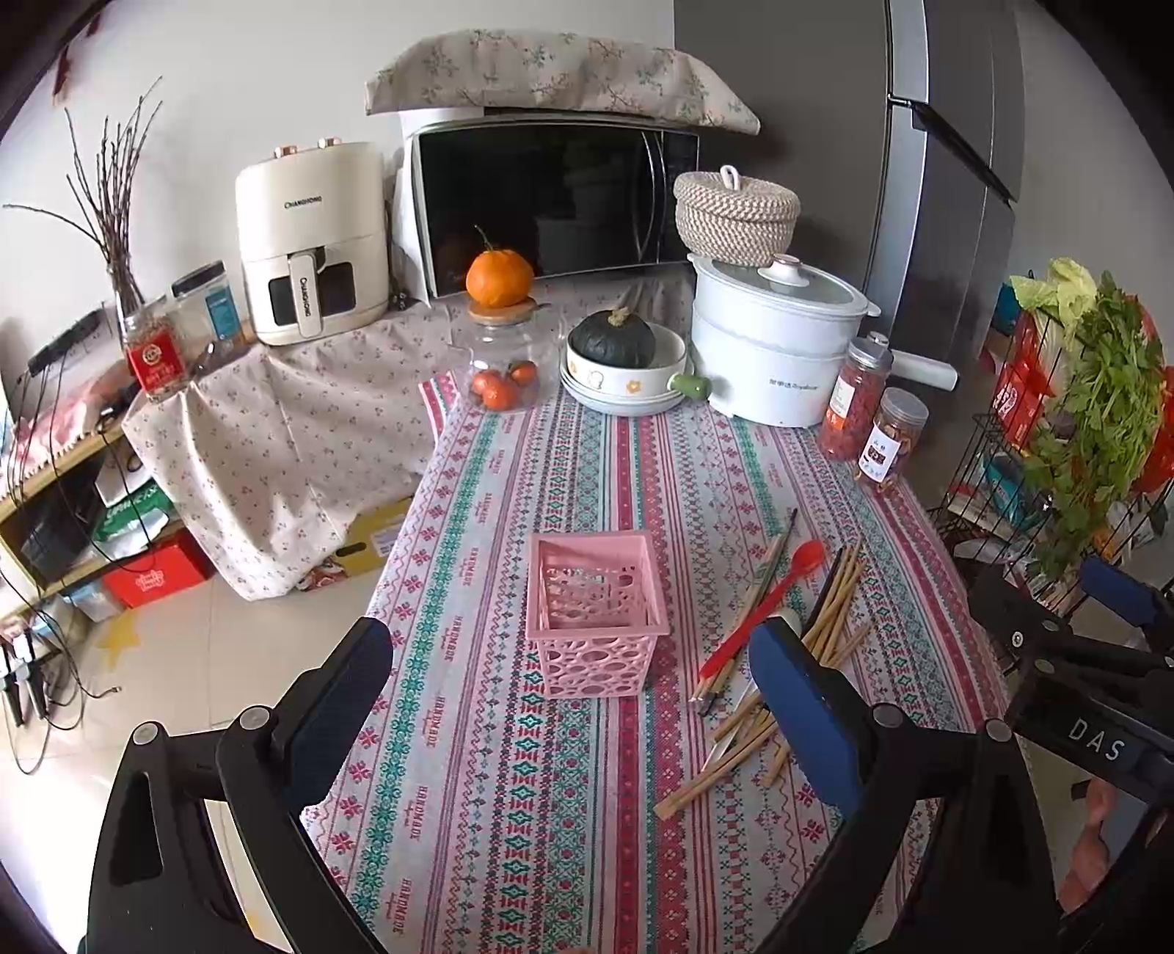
Pulling a string tight with the dark squash at (617, 339) as the anchor and the cream air fryer at (312, 230) as the far end, which way does it stretch in the image, right or left? Answer: Left
If the picture were mirrored horizontally, on which side of the dark squash at (617, 339) would the cream air fryer at (312, 230) show up, right or left? Answer: Right
